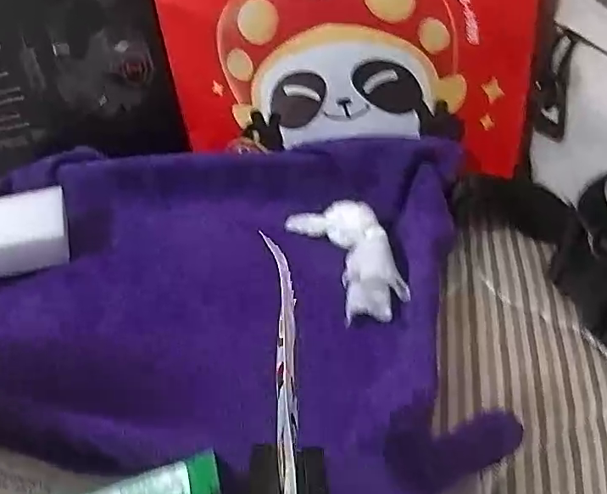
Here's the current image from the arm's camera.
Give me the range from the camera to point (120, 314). 290 mm.
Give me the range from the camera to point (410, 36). 281 mm.
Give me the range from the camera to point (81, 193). 370 mm.
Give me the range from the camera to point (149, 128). 369 mm.
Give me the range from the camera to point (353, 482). 173 mm.
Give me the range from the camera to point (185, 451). 185 mm.
